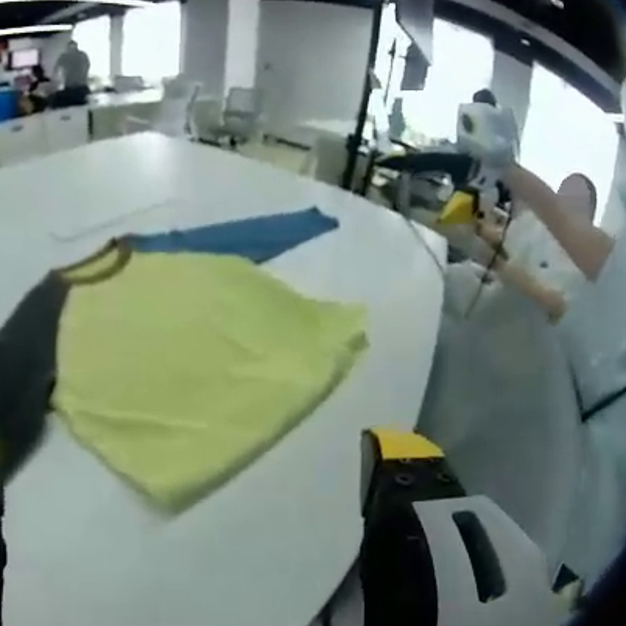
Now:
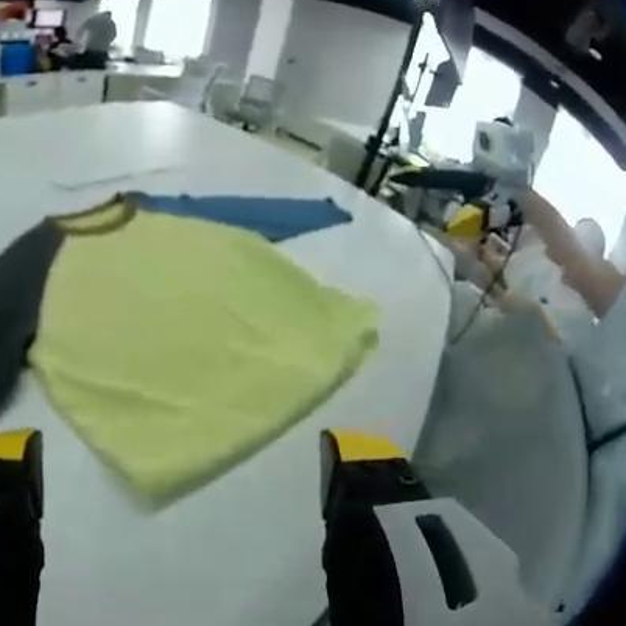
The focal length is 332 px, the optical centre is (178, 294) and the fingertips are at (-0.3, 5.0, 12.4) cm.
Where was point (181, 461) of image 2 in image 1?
[190, 475]
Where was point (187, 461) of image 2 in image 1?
[195, 474]
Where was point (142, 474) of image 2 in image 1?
[157, 489]
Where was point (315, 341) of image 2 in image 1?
[303, 354]
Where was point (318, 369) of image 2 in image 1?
[306, 381]
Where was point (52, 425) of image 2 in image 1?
[77, 457]
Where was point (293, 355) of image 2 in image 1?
[283, 370]
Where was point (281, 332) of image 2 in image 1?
[272, 349]
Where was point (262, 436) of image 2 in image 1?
[257, 447]
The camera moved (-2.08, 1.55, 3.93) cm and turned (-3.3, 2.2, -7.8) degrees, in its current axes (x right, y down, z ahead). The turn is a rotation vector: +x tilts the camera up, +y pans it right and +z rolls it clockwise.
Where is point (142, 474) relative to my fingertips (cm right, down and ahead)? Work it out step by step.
Match in image 1: (157, 489)
Lens distortion: too large to triangulate
Estimated depth: about 18.9 cm
Right of the camera: about -2.3 cm
Down from the camera: about 11.5 cm
From the fingertips = (right, down, depth) - fingertips = (-2.3, 11.5, 18.9) - (-0.3, 5.0, 12.4) = (-2.0, 6.5, 6.5) cm
Between the fingers? no
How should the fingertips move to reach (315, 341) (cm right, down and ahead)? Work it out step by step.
Match in image 1: (303, 354)
Lens distortion: small
Corrected for the turn = (303, 354) rotated by (3.3, -2.2, 7.8) degrees = (280, 349)
Parallax in x = 280 - 315 = -35 px
Pixels from centre = 280 - 178 = 102 px
Depth = (focal length * move right - pixels from centre * move ahead) / parallax = (332 * (-2.08) - 102 * 3.93) / (-35) = (-690.56 - 400.86) / (-35) = -1091.42 / (-35) = 31.2 cm
Right of the camera: about 13.7 cm
Down from the camera: about 4.7 cm
From the fingertips = (right, down, depth) - fingertips = (13.7, 4.7, 31.2) - (-0.3, 5.0, 12.4) = (14.0, -0.3, 18.8) cm
Between the fingers? no
